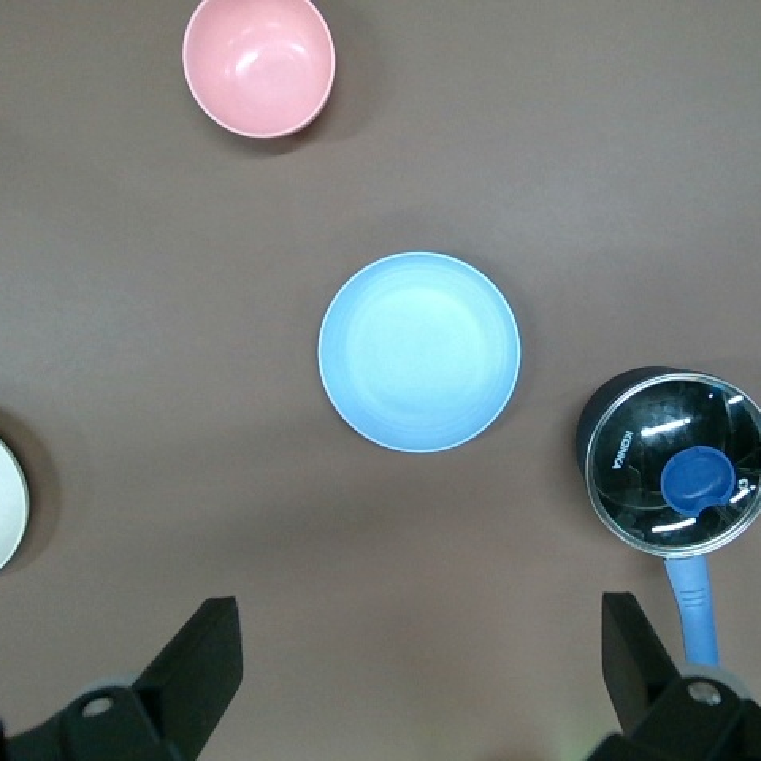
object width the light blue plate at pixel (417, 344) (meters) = 0.198
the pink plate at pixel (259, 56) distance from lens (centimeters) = 58.3
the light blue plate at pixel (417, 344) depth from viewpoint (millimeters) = 627
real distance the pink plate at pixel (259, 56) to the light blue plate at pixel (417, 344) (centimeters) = 31.5
